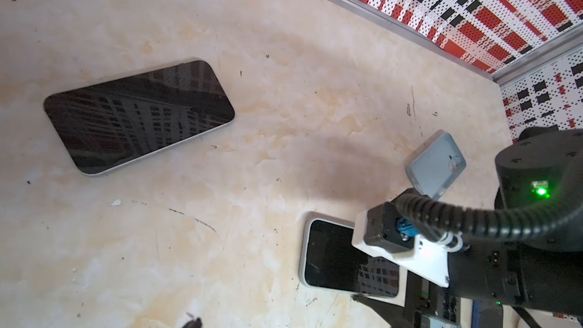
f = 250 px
Question: Move the phone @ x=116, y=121, not the camera: which way, horizontally, gets it centred in the image?
Answer: Right

Question: The gripper's maximum opening is 4 centimetres. Is the phone too wide to go between the fingers?
Answer: Yes

